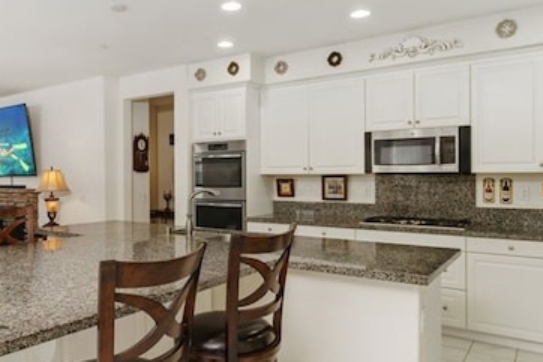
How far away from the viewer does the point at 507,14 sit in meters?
3.69

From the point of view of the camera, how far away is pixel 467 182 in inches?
167

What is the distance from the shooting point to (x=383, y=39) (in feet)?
13.6

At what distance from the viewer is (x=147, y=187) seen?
586cm

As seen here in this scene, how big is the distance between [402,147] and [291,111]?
3.78ft

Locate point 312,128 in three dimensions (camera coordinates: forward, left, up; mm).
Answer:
(4573, -386, 530)

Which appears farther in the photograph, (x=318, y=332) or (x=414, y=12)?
(x=414, y=12)

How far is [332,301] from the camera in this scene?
231 centimetres

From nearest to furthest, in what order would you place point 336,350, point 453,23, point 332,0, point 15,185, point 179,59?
point 336,350
point 332,0
point 453,23
point 179,59
point 15,185

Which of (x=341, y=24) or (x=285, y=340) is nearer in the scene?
(x=285, y=340)

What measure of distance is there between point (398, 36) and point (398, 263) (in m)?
2.58

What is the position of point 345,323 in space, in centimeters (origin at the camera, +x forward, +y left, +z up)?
(227, -34, -68)

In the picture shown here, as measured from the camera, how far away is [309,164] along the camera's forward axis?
4602mm

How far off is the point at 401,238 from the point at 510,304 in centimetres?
86

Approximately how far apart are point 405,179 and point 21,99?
5.44 meters

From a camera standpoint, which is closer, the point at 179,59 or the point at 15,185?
the point at 179,59

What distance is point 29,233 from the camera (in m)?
2.69

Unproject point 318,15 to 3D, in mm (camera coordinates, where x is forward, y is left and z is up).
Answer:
(3559, -354, 1296)

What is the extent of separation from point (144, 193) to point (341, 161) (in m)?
2.71

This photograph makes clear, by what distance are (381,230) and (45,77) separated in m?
4.34

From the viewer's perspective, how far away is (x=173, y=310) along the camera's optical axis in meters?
1.24

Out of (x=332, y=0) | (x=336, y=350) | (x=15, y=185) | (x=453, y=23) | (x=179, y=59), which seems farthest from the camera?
(x=15, y=185)

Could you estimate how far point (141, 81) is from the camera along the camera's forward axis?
528cm
